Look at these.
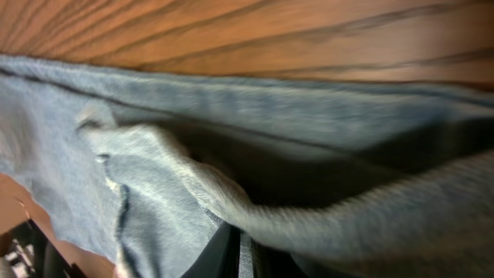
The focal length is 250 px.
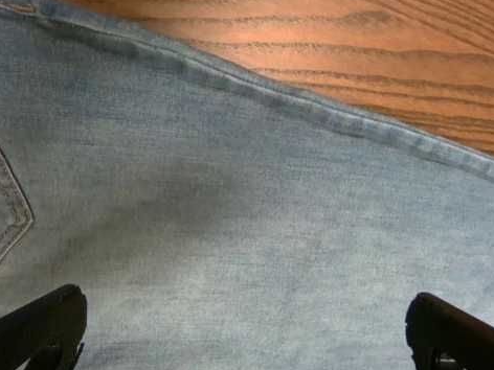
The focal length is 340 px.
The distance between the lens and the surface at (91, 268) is 205 mm.
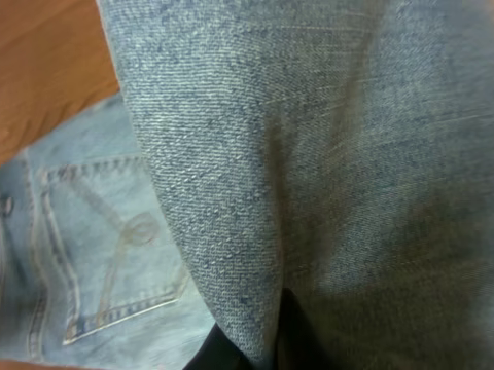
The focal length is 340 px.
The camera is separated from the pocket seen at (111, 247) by 273 mm.
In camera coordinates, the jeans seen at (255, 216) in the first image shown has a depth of 87 mm.
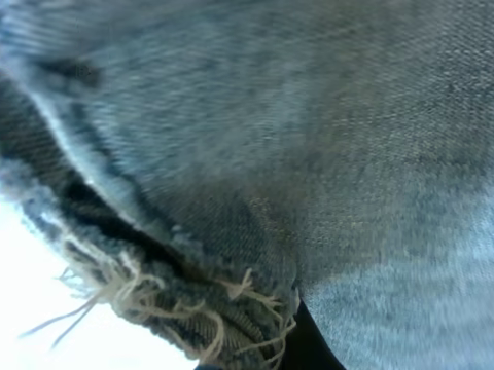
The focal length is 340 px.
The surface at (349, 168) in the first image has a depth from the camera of 72 mm.
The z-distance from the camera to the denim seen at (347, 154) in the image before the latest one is 179 mm.
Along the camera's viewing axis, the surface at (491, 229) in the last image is 109 mm out.
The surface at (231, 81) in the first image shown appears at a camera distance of 87 mm.
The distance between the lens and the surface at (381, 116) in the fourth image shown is 102 mm.
